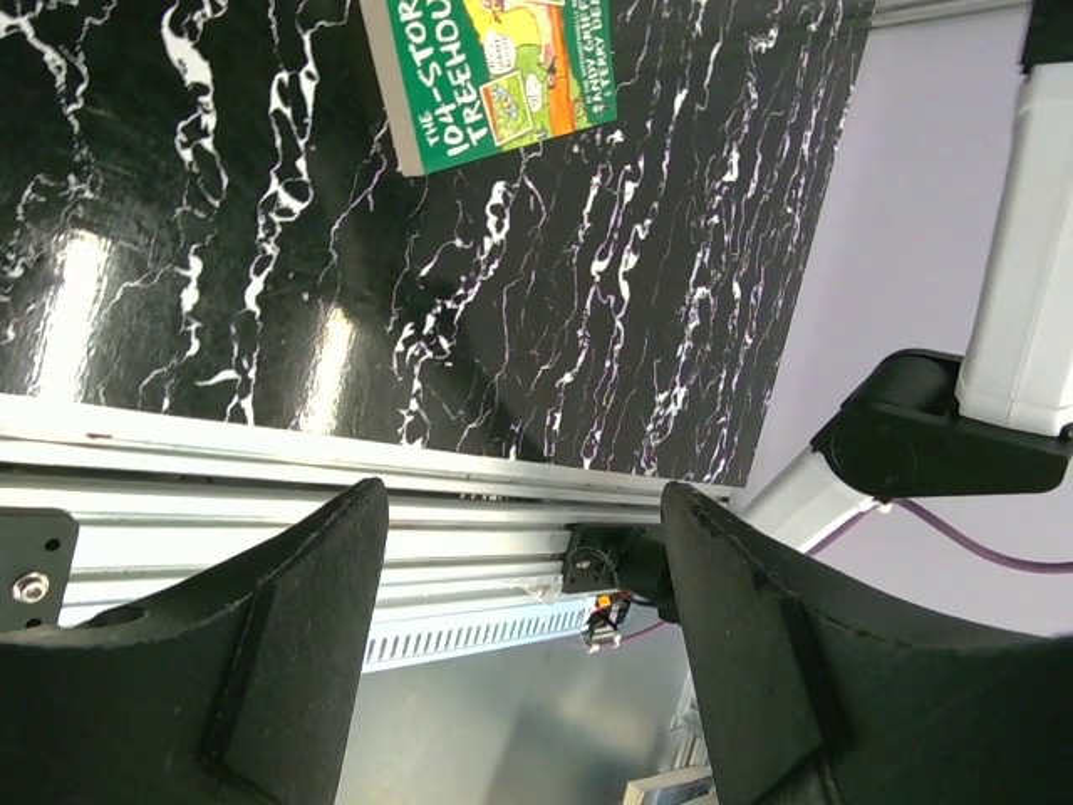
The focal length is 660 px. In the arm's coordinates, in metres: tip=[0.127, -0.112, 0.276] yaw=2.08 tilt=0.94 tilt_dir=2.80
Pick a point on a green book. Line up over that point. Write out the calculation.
Green book: pixel (482, 79)
Going straight down, the gripper lands at: (146, 330)
Gap right in the image: about 0.207 m
Gap up in the image: about 0.140 m
Image right, in the arm's axes = (cos(yaw), sin(yaw)) = (cos(2.08), sin(2.08)) = (-0.487, 0.873)
Image up, in the arm's axes = (-sin(yaw), cos(yaw)) = (-0.873, -0.487)
Move = gap right * image right + gap up * image up = 0.207 * (-0.487, 0.873) + 0.140 * (-0.873, -0.487) = (-0.223, 0.113) m
Target = tip + move = (0.127, -0.112) + (-0.223, 0.113) = (-0.096, 0.001) m
Length of the move = sqrt((-0.223)^2 + 0.113^2) = 0.250 m
Lined up before moving (within 0.02 m)? 0.250 >= 0.02, so no
